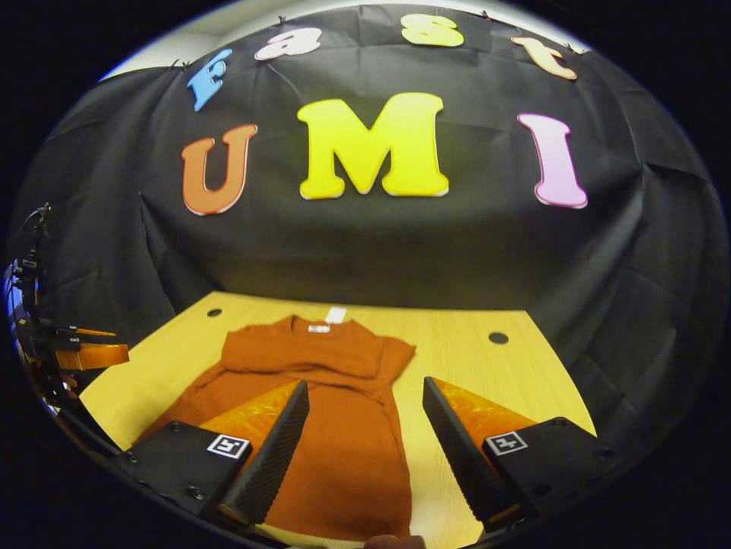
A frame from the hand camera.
Is the chest located at x=312, y=365 farther from the camera than pixel x=280, y=193? Answer yes or no. -> no
What distance separates pixel x=290, y=141 from the camera? Tell me briefly. -> I'd say 54.8 cm.
Find the depth of pixel x=340, y=289. Tell me briefly. -> Pixel x=340, y=289 sits about 72.5 cm away.
Given 89 cm, is pixel x=538, y=268 nearer the camera than that? Answer yes or no. -> yes
How far back from the lens is pixel x=328, y=290? Tell me briefly. -> Close to 73.6 cm.
how far between pixel x=440, y=287 and pixel x=538, y=268
Tell me briefly. -> Close to 29.8 cm.
Would you say pixel x=440, y=287 sits under 40 cm away from the camera? Answer yes or no. -> no
Between the chest located at x=312, y=365 and pixel x=280, y=193, what's the distance? Tell me briefly. -> That's roughly 49.7 cm.
